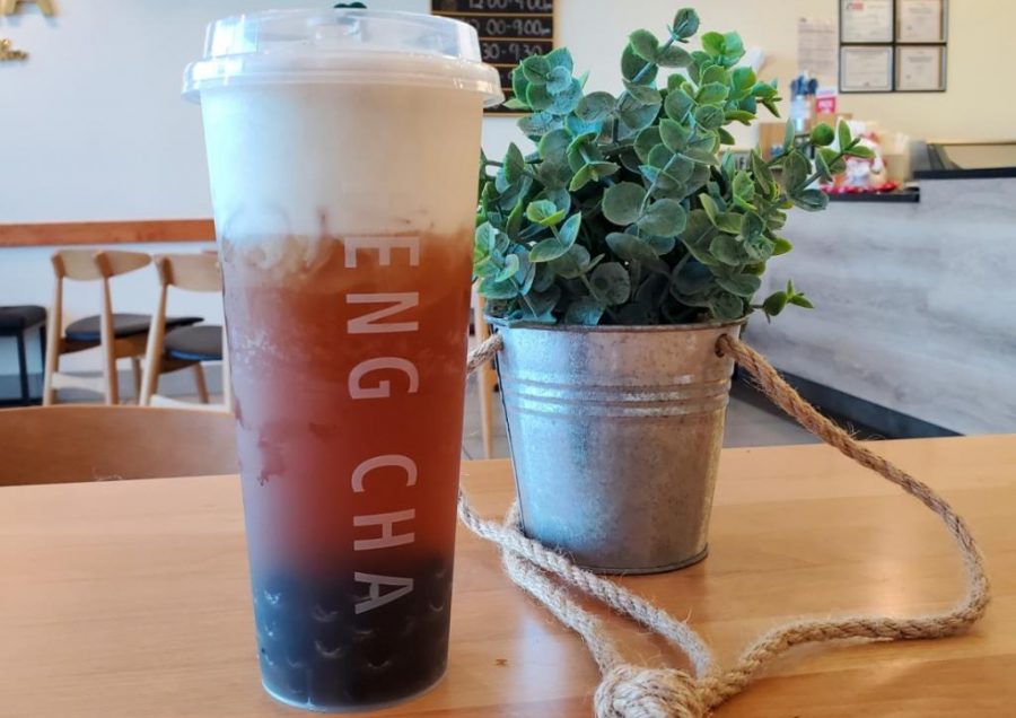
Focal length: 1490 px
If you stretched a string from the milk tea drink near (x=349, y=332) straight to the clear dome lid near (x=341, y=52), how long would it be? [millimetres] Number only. 82
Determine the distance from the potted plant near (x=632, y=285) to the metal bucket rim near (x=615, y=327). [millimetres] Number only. 22
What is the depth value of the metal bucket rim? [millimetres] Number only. 546
